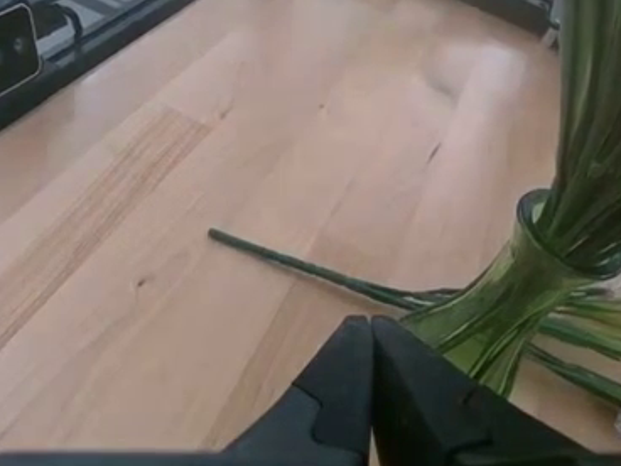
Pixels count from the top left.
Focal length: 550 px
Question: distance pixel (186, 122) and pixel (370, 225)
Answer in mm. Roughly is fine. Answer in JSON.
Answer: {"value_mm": 134}

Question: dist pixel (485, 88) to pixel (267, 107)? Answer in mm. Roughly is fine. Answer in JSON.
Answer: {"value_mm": 207}

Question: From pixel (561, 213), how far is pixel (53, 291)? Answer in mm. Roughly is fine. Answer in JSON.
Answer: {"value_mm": 214}

